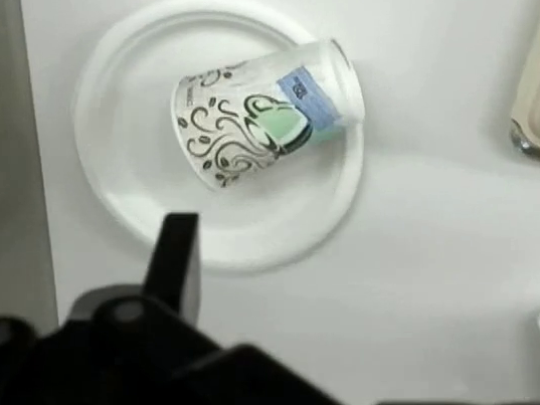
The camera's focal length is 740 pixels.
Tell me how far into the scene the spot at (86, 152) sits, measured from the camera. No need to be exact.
Approximately 578 mm.
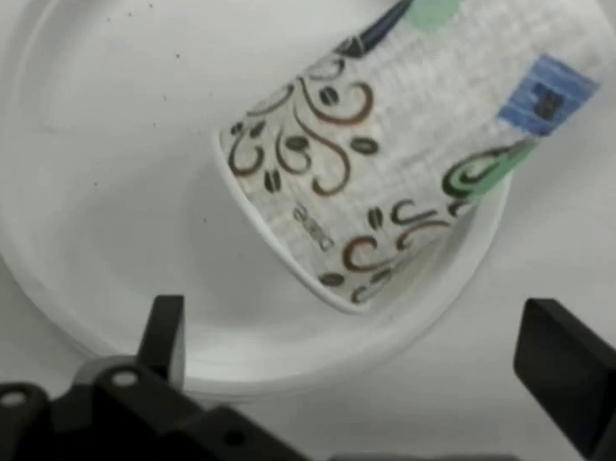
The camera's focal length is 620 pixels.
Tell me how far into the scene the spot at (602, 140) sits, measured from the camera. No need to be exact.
Approximately 284 mm.
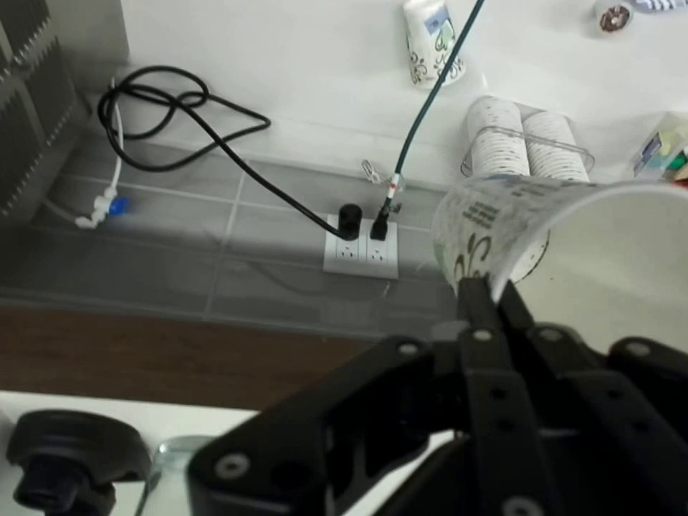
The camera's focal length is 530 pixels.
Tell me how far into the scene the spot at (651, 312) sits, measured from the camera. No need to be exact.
Approximately 195 mm.
